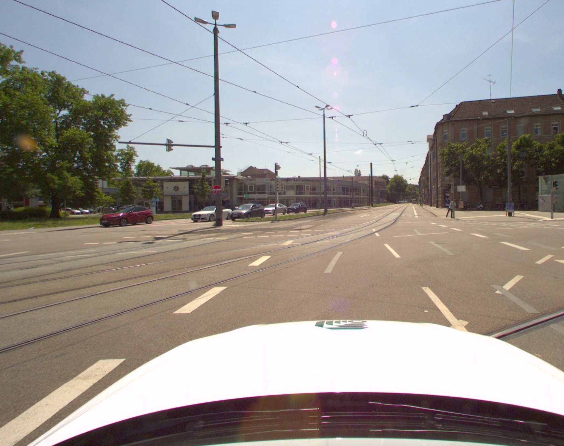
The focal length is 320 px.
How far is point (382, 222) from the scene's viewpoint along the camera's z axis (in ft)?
73.2

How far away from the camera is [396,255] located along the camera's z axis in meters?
8.16

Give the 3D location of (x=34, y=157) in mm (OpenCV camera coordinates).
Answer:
(-27421, -7511, 41048)

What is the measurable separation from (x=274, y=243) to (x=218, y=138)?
12007 mm

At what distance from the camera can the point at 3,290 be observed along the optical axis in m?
6.78

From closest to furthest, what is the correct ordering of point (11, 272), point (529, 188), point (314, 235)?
point (11, 272)
point (314, 235)
point (529, 188)

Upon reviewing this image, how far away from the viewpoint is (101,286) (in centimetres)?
667

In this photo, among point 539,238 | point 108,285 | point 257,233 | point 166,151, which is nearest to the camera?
point 108,285

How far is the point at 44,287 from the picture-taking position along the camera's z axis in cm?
694

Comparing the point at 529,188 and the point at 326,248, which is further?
the point at 529,188

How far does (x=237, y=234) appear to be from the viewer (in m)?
16.7

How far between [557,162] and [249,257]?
4856 centimetres

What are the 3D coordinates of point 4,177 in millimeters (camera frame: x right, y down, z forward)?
(-33776, -5861, 45932)

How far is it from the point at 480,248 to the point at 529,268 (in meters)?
2.67

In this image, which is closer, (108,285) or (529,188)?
(108,285)

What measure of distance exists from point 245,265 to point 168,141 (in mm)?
18588

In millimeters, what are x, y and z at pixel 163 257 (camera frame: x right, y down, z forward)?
(-3331, 955, 10123)

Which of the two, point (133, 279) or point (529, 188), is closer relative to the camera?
point (133, 279)

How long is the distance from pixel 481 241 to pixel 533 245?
1.57m

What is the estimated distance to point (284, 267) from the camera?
761 centimetres

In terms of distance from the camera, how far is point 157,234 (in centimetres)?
1726

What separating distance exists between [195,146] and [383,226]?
13.8 metres

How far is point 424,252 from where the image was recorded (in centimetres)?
832
